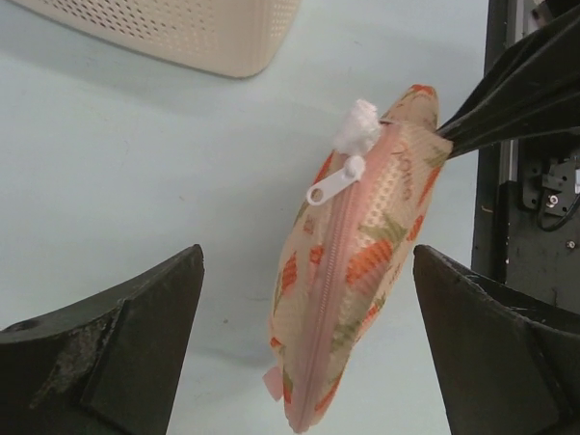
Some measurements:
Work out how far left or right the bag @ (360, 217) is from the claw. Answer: 2.0 centimetres to the right
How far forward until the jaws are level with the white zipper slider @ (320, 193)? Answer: 1.6 centimetres
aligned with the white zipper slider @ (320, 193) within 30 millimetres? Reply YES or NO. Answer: YES
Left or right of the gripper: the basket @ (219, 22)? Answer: left
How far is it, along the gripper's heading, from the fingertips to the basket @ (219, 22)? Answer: 26.9 centimetres
